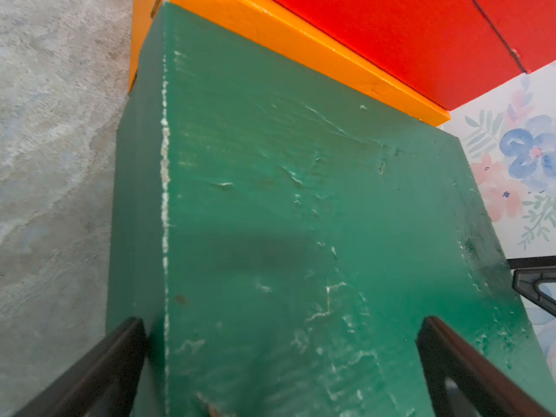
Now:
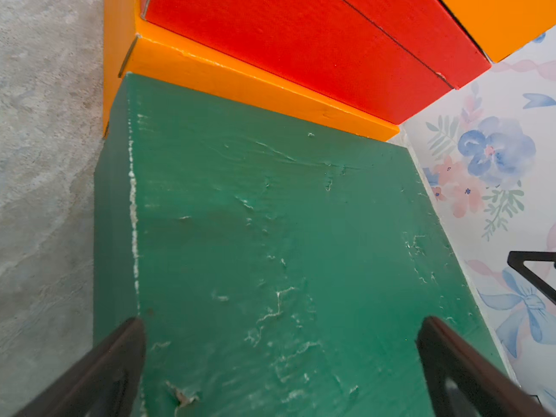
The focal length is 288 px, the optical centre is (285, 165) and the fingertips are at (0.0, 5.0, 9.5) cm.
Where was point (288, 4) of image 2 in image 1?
out of view
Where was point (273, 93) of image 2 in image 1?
[323, 54]
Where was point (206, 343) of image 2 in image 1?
[247, 345]
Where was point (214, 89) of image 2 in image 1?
[260, 39]
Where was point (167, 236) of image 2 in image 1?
[204, 204]
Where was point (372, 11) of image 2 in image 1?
out of view
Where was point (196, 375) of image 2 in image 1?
[233, 386]
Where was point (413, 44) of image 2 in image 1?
[495, 8]
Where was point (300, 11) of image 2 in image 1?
out of view
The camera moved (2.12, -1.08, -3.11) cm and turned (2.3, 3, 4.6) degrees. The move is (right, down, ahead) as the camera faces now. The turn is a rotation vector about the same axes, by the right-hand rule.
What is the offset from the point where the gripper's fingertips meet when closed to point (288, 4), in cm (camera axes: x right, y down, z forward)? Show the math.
Match in image 1: out of view, so can't triangulate
Depth by eye ~ 19.3 cm
Right of the camera ~ 0.2 cm
Down from the camera ~ -10.2 cm
From the fingertips = (right, down, depth) - fingertips = (0.2, -10.2, 19.3) - (0.0, 5.0, 9.5) = (0.2, -15.2, 9.8) cm
Between the fingers? no
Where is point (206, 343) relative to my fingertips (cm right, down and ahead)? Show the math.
Match in image 1: (247, 345)
Lens distortion: small
Corrected for the turn = (247, 345) rotated by (-2.3, -3, -4.6) degrees = (246, 366)
Shift in x = 246 - 206 = 40 px
Pixels from centre = 246 - 285 = -39 px
Depth = (focal length * move right - pixels from centre * move ahead) / shift = (288 * 2.12 - (-39) * (-3.11)) / 40 = (610.56 - 121.29) / 40 = 489.27 / 40 = 12.2 cm
Right of the camera ~ -3.3 cm
Down from the camera ~ 7.1 cm
From the fingertips = (right, down, depth) - fingertips = (-3.3, 7.1, 12.2) - (0.0, 5.0, 9.5) = (-3.3, 2.1, 2.7) cm
Between the fingers? no
